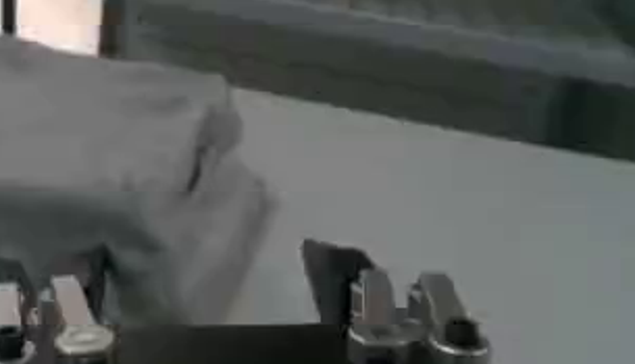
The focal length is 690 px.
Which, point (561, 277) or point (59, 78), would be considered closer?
point (561, 277)

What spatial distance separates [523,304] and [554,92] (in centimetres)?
113.8

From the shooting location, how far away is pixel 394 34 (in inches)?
39.69

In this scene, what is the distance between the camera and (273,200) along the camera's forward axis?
0.37 m

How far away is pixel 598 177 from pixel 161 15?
3.616ft

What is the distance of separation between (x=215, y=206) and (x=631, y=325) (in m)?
0.20

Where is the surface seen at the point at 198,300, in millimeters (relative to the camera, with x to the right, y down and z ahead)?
(-49, 49, 285)

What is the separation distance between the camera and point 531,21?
111.7 centimetres

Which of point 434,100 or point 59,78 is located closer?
point 59,78

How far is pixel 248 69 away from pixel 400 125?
0.97 meters

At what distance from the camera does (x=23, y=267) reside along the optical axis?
27.3 cm

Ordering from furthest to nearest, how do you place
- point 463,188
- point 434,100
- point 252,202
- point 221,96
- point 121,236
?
point 434,100 > point 221,96 > point 463,188 > point 252,202 > point 121,236

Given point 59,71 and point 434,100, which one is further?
point 434,100

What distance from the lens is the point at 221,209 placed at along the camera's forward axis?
352 mm

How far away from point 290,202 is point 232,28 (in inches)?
42.45

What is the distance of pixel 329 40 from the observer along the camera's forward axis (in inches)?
54.25

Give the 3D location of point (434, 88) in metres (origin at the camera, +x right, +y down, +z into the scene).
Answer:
(0.224, -0.187, 1.413)

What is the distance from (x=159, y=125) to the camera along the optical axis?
1.393ft

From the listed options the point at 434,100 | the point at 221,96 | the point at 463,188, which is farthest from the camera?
the point at 434,100

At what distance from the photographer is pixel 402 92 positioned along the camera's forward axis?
56.04 inches

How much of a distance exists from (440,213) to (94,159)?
192 mm

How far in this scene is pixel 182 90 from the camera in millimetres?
480

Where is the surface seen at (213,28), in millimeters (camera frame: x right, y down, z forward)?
(-215, -318, 1395)
